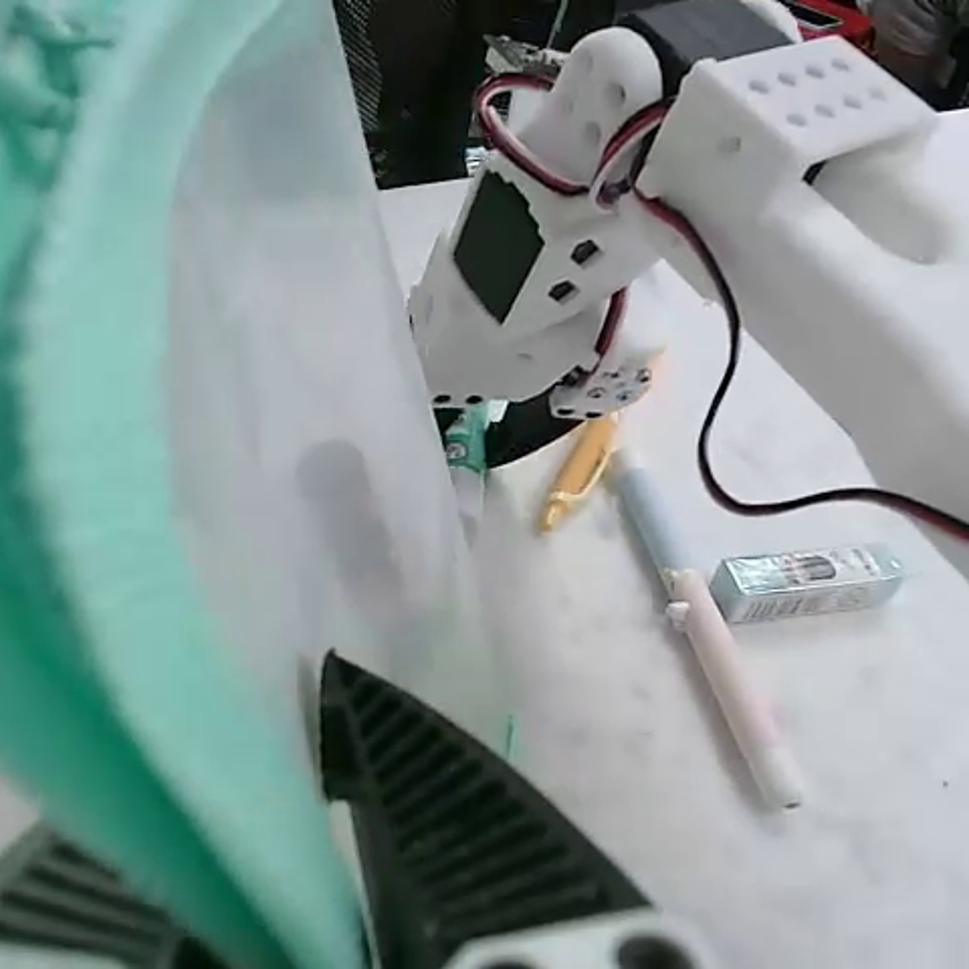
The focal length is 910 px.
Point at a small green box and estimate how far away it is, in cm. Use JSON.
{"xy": [806, 584], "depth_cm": 29.6}
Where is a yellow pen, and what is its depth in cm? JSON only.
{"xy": [578, 467], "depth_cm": 34.0}
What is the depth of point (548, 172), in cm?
20.8
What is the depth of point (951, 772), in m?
0.263
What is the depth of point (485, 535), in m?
0.323
